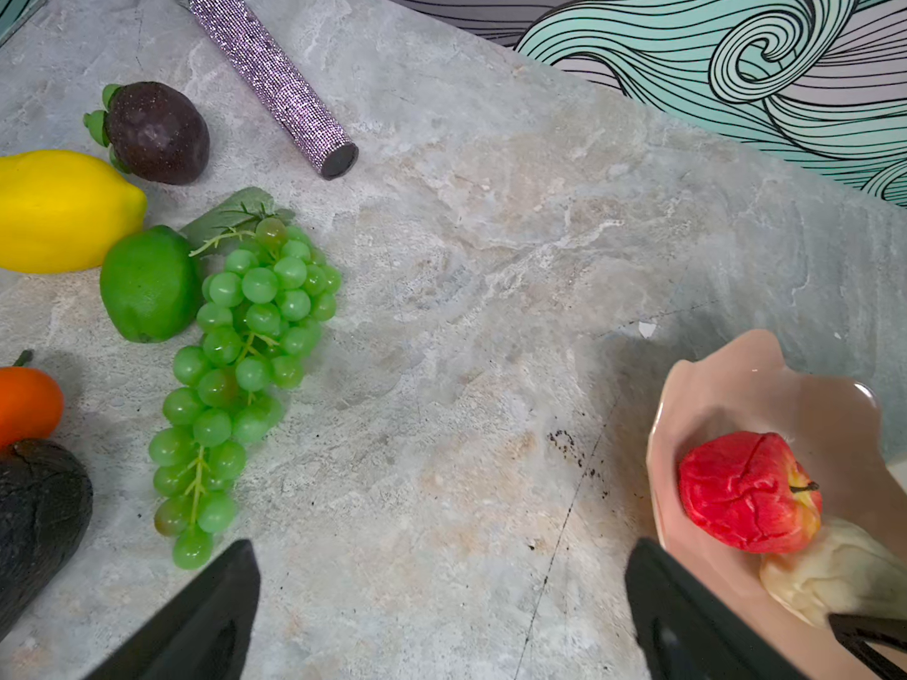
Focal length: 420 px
[request] If the picture were gradually cropped from its right side, which of the apple at [748, 491] or the yellow wrinkled fruit at [41, 210] would survive longer?
[reply] the yellow wrinkled fruit
[request] If you packed items into a bag while scanning the picture left to right, would the yellow wrinkled fruit at [41, 210] go in after the apple at [748, 491]?
[reply] no
[request] If a sensor reports each object's distance from the lens in meters, which reading would be higher, the sparkly tube at [224, 15] or the yellow wrinkled fruit at [41, 210]?
[reply] the sparkly tube
[request] Is the claim 'the yellow wrinkled fruit at [41, 210] is nearer the camera than the sparkly tube at [224, 15]' true?
[reply] yes
[request] In standard image coordinates, where y grows downward, which of the yellow wrinkled fruit at [41, 210] or the sparkly tube at [224, 15] has the larger y value?
[reply] the yellow wrinkled fruit
[request] Would panning the wrist camera slightly right bring the sparkly tube at [224, 15] nearer the image centre?
[reply] no
